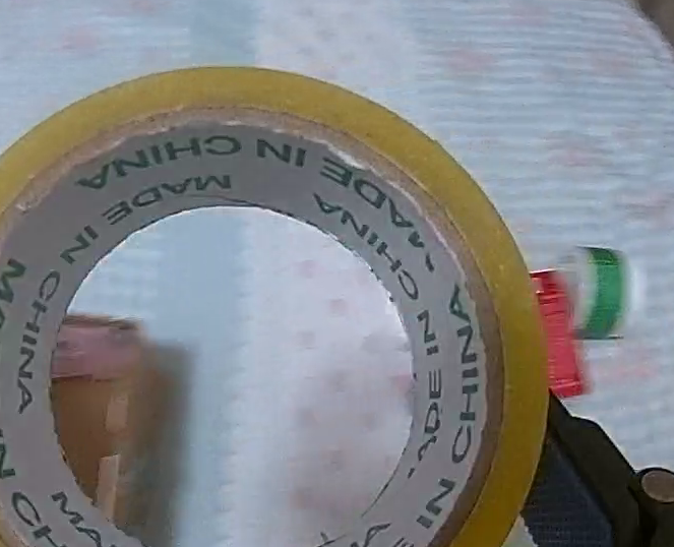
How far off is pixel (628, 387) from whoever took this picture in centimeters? 41.7 cm
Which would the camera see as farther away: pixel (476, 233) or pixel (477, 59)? pixel (477, 59)
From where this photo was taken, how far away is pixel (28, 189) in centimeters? 8.7 cm
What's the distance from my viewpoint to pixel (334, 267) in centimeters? 45.3 cm
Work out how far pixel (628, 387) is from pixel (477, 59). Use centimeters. 32.5 cm
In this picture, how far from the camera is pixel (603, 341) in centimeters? 43.3 cm
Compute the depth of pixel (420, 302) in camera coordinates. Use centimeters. 10.6 cm
